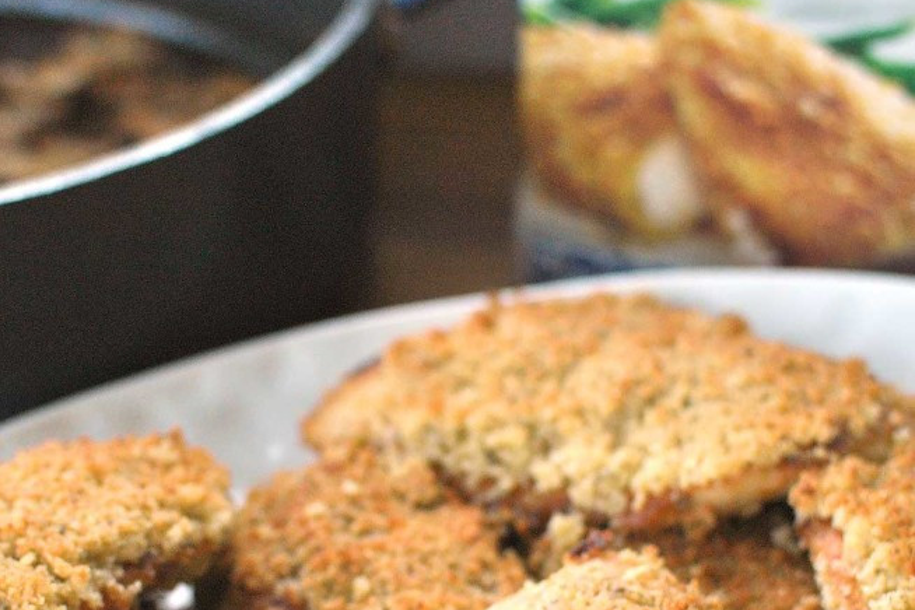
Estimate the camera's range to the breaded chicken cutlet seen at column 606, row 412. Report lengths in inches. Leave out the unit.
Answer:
22.5
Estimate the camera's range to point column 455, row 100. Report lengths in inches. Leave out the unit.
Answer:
32.4
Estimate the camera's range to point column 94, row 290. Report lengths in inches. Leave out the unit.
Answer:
23.8
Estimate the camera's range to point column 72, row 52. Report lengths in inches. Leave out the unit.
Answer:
29.3
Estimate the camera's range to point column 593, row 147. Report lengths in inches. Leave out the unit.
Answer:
27.1
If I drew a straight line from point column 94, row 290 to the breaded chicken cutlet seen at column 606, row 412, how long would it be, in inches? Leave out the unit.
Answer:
5.1
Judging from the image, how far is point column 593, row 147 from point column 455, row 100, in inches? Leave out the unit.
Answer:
5.6
